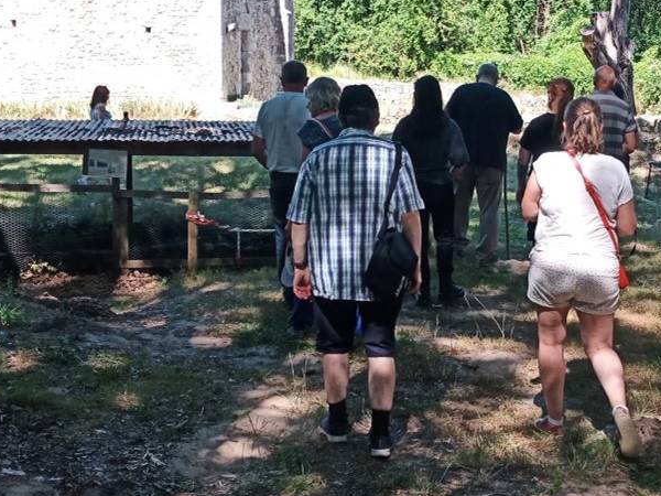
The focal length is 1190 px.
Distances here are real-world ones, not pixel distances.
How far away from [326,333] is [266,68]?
91.6 feet

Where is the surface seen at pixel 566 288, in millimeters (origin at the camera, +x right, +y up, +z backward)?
(1063, -181, -5294)

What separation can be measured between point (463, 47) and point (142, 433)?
38.1m

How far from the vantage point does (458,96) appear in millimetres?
9275

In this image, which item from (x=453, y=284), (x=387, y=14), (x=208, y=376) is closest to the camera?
(x=208, y=376)

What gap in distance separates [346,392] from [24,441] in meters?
1.54

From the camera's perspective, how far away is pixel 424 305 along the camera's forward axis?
8.60 meters

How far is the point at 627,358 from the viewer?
23.6 feet

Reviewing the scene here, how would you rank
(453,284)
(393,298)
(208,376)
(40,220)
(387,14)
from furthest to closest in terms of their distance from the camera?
1. (387,14)
2. (40,220)
3. (453,284)
4. (208,376)
5. (393,298)

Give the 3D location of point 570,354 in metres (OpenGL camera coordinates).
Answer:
(1.50, -0.67, -7.38)

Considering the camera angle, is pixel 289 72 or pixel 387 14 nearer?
pixel 289 72

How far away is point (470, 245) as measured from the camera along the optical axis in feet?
36.8

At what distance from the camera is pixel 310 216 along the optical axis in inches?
212

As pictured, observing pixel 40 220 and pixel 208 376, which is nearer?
pixel 208 376

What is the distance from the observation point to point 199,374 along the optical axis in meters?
7.09

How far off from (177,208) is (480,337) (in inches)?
218

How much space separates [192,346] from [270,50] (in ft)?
86.2

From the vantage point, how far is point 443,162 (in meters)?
8.29

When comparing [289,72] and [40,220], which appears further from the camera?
[40,220]

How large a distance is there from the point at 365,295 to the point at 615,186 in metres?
1.24

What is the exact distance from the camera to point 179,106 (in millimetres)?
25163

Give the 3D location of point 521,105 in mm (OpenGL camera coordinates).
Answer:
(4530, 3379, -27802)

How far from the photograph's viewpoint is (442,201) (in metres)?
8.31
